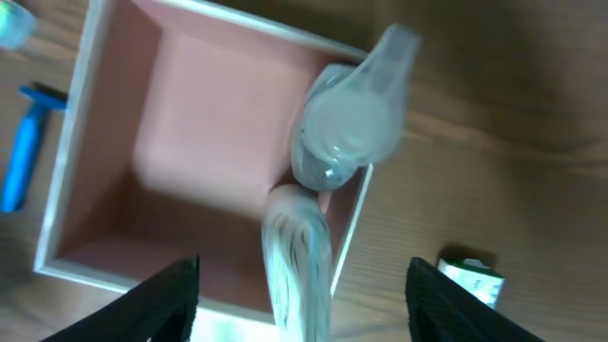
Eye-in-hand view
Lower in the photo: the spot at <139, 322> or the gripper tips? the spot at <139, 322>
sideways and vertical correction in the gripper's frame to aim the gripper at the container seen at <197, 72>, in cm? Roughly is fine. 10 centimeters left, 4 centimeters up
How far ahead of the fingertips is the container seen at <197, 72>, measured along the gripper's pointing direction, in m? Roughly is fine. 0.22 meters
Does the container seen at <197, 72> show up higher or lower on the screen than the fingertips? higher
